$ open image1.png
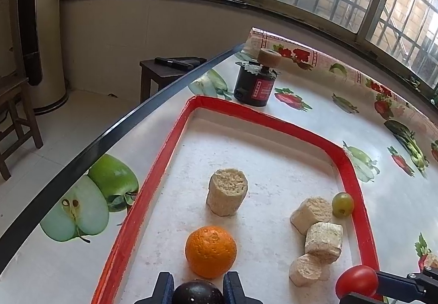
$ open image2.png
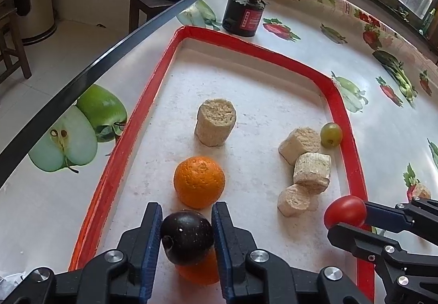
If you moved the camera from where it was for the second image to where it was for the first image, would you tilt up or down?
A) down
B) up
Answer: B
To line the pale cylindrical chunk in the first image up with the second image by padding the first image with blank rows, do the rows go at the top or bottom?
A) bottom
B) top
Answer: A
